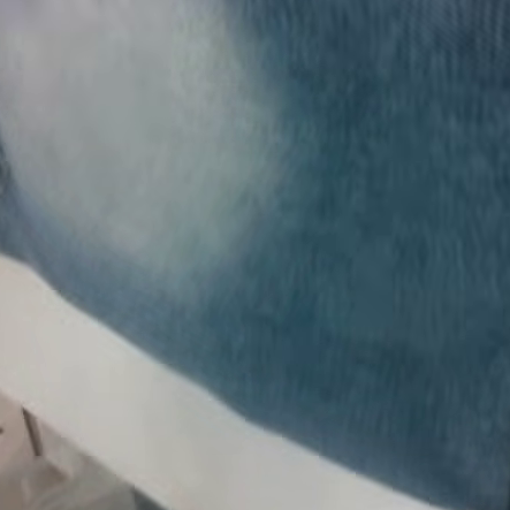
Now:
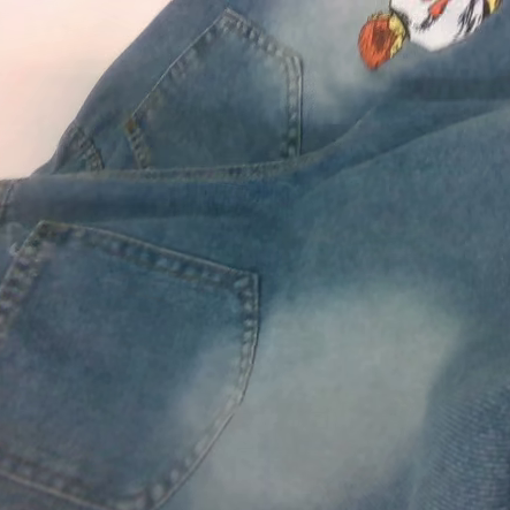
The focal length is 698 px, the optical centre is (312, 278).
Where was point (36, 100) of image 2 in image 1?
out of view
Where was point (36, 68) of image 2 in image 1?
out of view
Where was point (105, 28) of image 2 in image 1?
out of view
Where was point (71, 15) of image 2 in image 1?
out of view
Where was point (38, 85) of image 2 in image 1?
out of view
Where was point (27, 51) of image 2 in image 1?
out of view
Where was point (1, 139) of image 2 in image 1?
out of view
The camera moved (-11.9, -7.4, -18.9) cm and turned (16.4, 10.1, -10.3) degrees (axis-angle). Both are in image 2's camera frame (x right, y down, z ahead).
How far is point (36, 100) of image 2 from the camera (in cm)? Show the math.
Same point in image 1: out of view, so can't triangulate
Estimated depth ~ 56.2 cm
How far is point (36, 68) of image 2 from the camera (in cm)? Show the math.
Same point in image 1: out of view, so can't triangulate
Estimated depth ~ 56.2 cm
